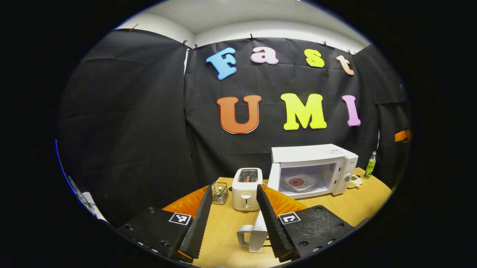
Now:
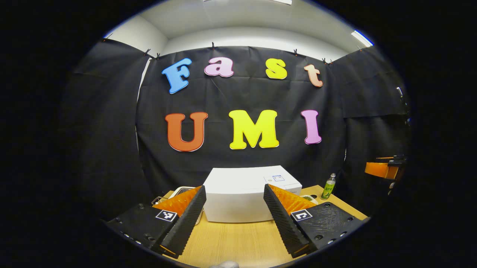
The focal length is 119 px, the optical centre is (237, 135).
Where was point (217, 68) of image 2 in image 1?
[263, 56]
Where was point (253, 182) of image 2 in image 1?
[318, 155]
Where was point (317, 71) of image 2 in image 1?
[347, 61]
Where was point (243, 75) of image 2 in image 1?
[288, 63]
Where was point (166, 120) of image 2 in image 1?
[217, 104]
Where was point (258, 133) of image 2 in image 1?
[309, 115]
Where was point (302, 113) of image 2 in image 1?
[343, 97]
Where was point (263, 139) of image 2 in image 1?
[313, 120]
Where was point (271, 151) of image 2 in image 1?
[320, 132]
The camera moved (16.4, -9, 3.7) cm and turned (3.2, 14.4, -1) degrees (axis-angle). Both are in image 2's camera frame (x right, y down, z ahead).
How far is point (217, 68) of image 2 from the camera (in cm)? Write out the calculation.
Same point in image 1: (263, 56)
Lens distortion: too large to triangulate
Estimated depth ≈ 75.6 cm
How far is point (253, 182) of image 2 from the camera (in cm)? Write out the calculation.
Same point in image 1: (318, 155)
Lens distortion: too large to triangulate
Estimated depth ≈ 43.2 cm
